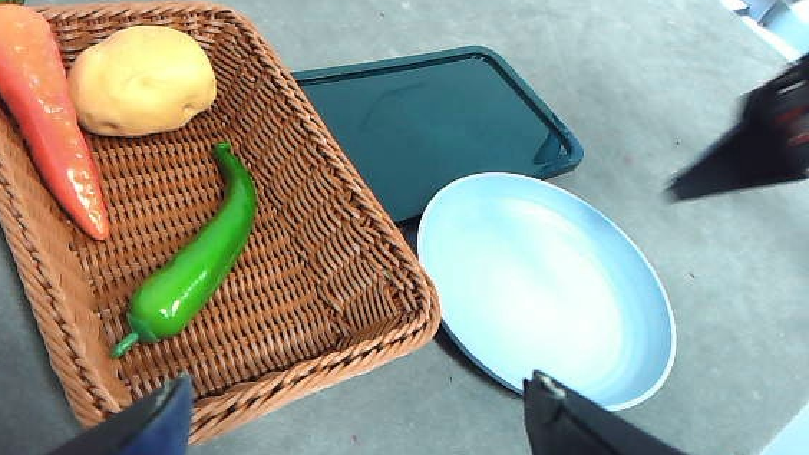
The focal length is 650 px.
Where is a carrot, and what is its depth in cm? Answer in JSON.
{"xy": [39, 112], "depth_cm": 36.2}
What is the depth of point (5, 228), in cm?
31.3
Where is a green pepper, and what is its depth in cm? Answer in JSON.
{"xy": [194, 271], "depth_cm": 35.3}
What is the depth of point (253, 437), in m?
0.35
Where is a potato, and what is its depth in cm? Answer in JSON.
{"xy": [142, 81], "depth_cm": 39.2}
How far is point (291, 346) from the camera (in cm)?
38.4
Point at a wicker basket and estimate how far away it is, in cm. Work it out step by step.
Pixel: (320, 277)
Edge pixels: (14, 259), (324, 124)
Apparent size = sqrt((324 - 14)^2 + (259 - 124)^2) = 338 px
Physical size ≈ 20.0 cm
Distance from the camera = focal length * physical size / apparent size = 650 * 20.0 / 338 = 38.5 cm
